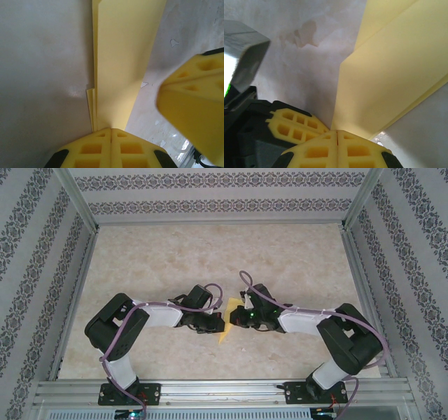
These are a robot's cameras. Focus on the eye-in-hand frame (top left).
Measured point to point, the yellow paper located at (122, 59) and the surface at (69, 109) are 4.3 centimetres apart.
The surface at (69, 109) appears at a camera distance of 7.0 centimetres.
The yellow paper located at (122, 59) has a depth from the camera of 8.5 centimetres.
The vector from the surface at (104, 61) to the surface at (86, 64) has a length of 1.0 centimetres.
